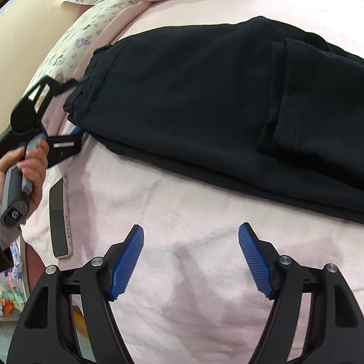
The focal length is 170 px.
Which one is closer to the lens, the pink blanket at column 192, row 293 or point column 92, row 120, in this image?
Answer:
The pink blanket at column 192, row 293
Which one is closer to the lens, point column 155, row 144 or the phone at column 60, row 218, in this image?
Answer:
Point column 155, row 144
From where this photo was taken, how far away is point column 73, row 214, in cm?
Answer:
Around 23 cm
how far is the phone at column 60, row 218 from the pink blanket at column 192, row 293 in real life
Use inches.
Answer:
Around 9 in
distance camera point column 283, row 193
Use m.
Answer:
Around 0.12 m
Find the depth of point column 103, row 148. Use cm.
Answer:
Around 22 cm
